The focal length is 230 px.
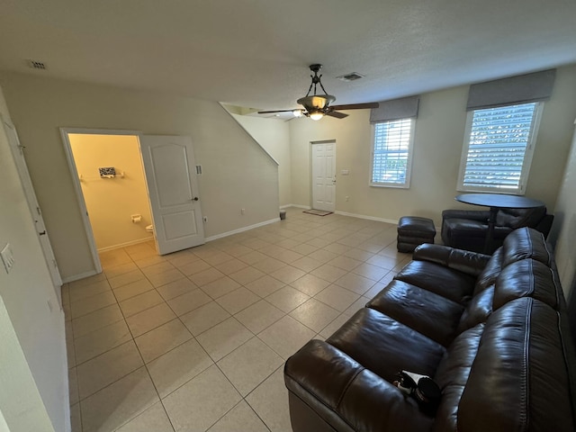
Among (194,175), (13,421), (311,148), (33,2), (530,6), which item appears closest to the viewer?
(13,421)

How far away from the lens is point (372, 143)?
5301mm

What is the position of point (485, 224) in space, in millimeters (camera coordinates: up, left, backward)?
(-133, -3070, -3619)

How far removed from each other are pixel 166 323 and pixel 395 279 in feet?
7.37

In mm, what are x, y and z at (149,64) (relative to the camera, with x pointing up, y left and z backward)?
(1675, 1526, -2572)

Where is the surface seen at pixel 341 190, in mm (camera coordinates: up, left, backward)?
(675, -1409, -6129)

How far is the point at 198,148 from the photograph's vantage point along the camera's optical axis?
4.21 meters

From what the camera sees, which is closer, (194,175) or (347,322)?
(347,322)

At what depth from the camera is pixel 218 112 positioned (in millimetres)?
4355

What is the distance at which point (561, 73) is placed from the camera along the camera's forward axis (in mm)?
3215

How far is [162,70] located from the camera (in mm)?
2760

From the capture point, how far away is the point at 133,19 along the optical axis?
1778mm

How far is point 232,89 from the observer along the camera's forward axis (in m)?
3.56

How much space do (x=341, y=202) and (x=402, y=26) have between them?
438cm

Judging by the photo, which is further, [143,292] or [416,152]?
[416,152]

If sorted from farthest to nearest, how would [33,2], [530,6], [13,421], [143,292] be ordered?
1. [143,292]
2. [530,6]
3. [33,2]
4. [13,421]

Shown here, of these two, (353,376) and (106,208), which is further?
(106,208)

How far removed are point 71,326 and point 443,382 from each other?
3.16m

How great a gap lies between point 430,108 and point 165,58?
4.46 m

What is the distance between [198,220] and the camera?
4344 mm

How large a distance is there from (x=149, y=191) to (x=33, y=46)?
200cm

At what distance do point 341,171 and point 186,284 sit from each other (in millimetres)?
4511

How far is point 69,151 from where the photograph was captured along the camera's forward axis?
307cm
